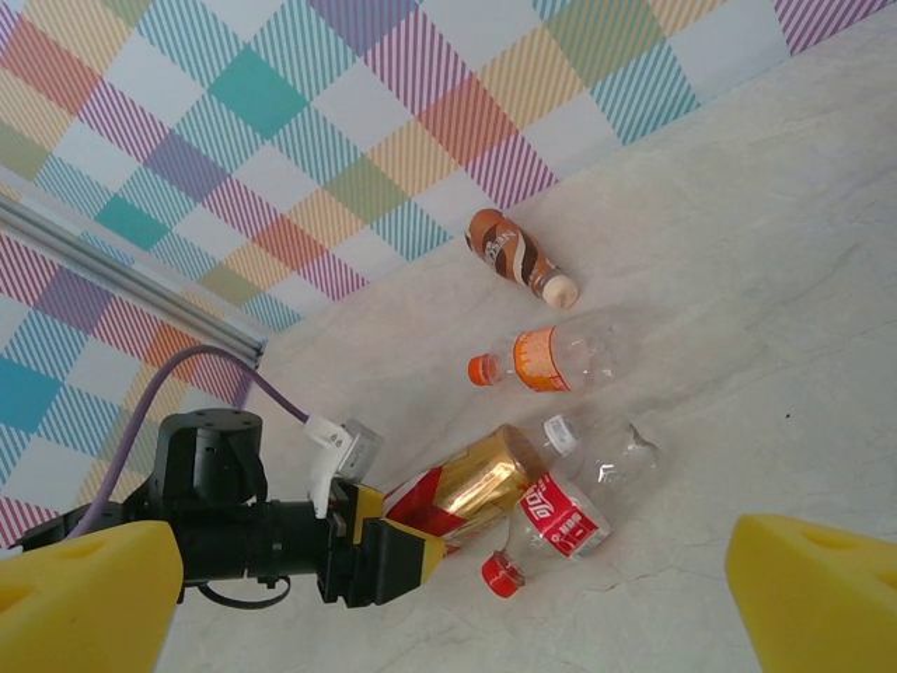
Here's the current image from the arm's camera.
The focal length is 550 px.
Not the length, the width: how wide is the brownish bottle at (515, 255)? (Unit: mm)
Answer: 50 millimeters
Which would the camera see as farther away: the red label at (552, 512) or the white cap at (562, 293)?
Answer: The white cap
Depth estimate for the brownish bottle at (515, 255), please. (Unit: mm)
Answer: 573 millimeters
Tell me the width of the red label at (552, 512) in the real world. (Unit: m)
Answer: 0.033 meters
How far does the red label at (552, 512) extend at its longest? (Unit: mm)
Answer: 51 millimeters
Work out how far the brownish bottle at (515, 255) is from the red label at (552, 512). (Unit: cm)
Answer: 28.1 centimeters
